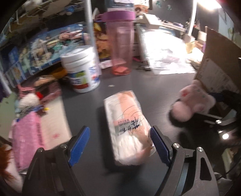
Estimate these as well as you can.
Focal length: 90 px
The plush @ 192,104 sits 12.5 centimetres from the camera.
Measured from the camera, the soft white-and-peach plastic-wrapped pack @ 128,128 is 11.3 centimetres away.
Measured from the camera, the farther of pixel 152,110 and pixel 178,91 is pixel 178,91.
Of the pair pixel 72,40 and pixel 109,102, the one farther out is pixel 72,40.
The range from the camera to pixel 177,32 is 26.5 centimetres.
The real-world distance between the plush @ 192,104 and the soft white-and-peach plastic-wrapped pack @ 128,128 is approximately 12.2 centimetres.
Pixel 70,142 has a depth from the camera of 7.4 centimetres.
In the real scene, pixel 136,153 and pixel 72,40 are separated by 27.9 centimetres, point to point.
